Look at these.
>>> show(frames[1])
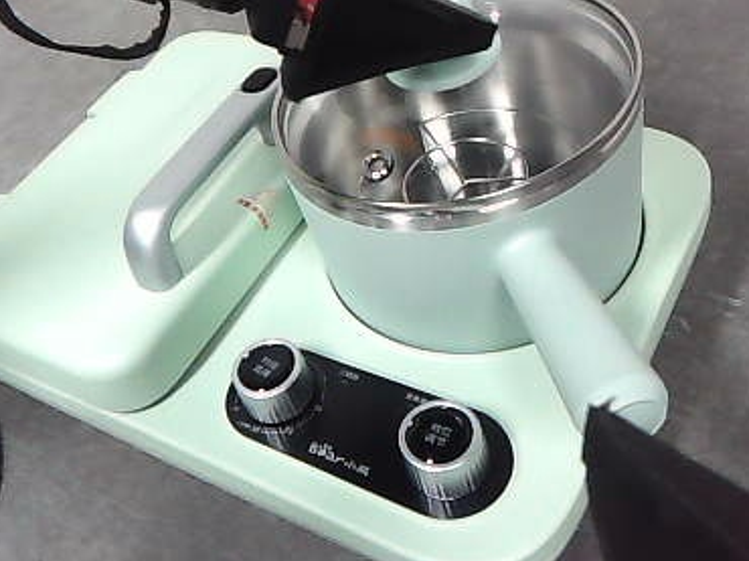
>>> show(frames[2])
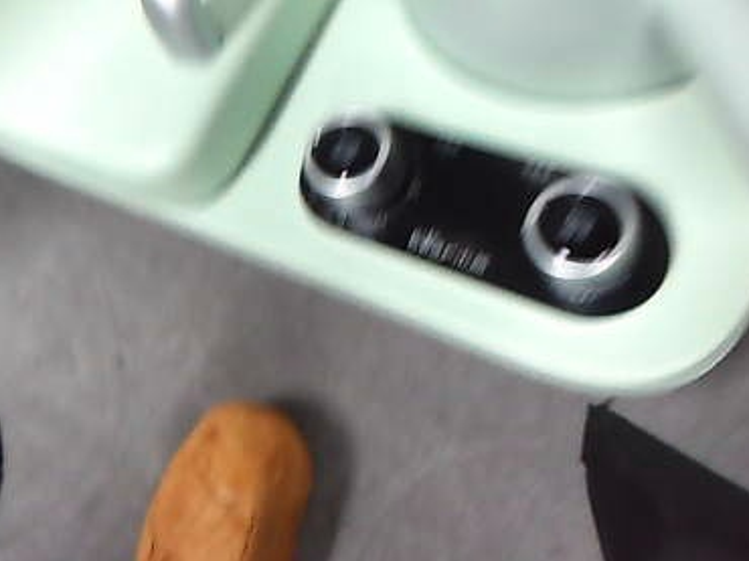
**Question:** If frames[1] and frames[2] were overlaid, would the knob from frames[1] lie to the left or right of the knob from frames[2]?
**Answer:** Left

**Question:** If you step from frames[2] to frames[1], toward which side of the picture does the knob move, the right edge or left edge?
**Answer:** Left edge

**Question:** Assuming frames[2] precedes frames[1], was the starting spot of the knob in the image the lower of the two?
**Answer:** No

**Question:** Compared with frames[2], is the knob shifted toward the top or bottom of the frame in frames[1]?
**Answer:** Bottom

